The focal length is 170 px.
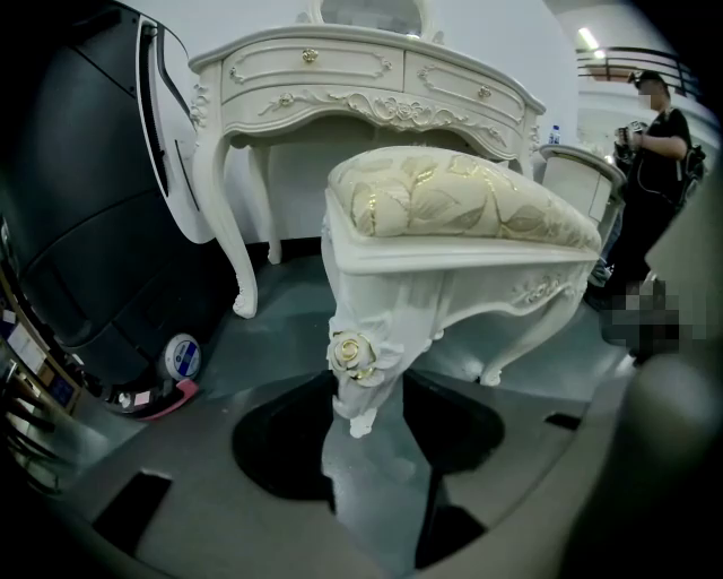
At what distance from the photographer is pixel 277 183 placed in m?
0.637

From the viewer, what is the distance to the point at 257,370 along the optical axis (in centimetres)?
39.0

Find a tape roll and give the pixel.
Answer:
(182,356)

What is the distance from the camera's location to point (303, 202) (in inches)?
28.27

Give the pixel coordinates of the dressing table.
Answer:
(338, 80)

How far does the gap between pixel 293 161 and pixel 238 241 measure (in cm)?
44.9

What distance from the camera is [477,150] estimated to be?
1.165 feet

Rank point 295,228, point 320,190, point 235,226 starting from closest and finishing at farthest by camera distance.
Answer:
point 235,226 → point 320,190 → point 295,228

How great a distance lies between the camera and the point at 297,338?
18.72 inches

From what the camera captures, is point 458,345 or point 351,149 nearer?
point 458,345

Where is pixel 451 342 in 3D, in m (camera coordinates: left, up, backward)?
(-0.273, -0.168, -0.486)

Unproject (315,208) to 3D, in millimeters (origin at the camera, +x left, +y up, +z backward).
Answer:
(227, 377, -746)

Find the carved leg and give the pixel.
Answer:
(367,352)

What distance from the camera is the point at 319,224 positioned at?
79.6 cm

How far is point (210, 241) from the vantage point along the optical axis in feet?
1.449

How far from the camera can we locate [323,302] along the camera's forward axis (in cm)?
59.8

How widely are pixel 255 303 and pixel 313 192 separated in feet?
1.752

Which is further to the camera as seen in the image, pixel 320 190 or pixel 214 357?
pixel 320 190

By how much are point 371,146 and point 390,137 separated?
0.420ft

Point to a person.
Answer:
(655,169)

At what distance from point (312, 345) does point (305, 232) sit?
0.584 meters
